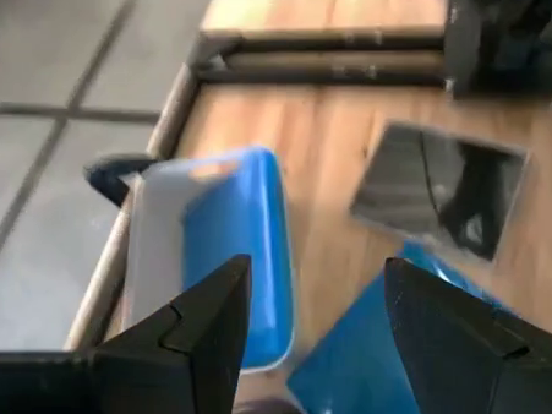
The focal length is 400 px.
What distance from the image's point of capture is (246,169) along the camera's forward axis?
382 mm

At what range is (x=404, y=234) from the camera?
1.274 feet

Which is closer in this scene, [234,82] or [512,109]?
[512,109]

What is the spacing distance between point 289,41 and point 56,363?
55.9cm

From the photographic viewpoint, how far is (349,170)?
1.450 feet

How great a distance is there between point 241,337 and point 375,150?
0.382m

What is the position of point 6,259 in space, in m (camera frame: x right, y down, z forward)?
(-1.074, 0.208, 1.606)

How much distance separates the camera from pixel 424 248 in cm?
37.6

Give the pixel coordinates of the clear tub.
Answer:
[217, 248]

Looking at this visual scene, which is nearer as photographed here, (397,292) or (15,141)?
(397,292)

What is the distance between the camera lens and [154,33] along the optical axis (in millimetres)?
2053

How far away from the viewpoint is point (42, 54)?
221.8 cm

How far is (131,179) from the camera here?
0.476 meters

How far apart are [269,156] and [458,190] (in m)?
0.193

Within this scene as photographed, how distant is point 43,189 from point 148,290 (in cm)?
167.1

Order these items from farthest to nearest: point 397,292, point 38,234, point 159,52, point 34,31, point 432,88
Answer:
point 34,31 → point 159,52 → point 38,234 → point 432,88 → point 397,292

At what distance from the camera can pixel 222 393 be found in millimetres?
79

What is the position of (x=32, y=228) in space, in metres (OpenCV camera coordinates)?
(-0.997, 0.088, 1.649)
